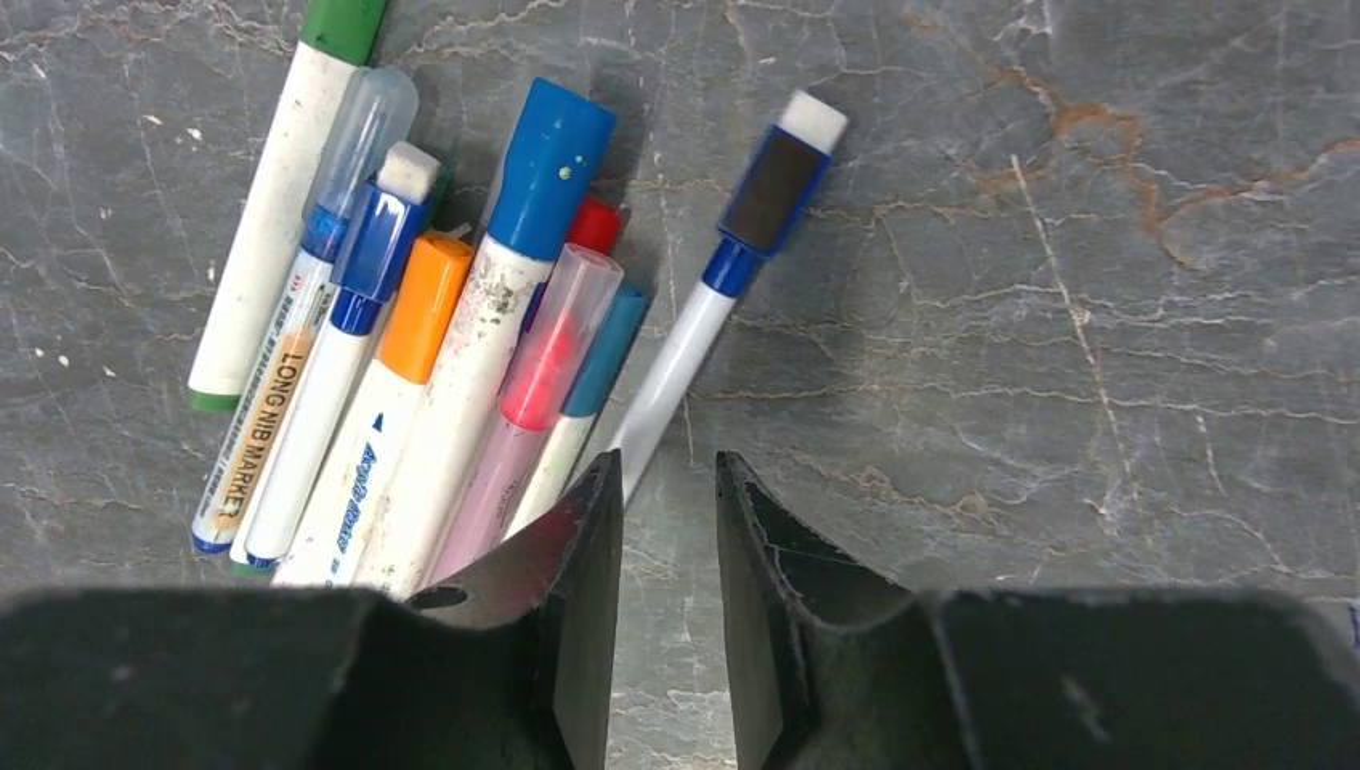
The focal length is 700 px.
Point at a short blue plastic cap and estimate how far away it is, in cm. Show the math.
Pixel: (554, 151)
Edges: (513, 249), (578, 95)
Apparent span = sqrt((578 - 513)^2 + (249 - 95)^2) = 167 px
Actual span ≈ 3.0 cm
Distance from the camera = focal length * actual span / apparent span = 700 * 3.0 / 167 = 12.6 cm
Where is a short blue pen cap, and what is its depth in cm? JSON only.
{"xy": [376, 252], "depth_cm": 13.7}
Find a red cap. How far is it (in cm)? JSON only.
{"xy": [597, 225], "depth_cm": 14.4}
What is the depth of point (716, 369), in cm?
15.7
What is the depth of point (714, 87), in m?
0.140
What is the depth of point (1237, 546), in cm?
15.0
